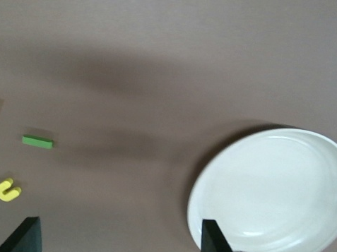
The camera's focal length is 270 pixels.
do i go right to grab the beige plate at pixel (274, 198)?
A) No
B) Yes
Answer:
B
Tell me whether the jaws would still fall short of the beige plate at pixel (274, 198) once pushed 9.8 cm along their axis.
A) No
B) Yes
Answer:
B
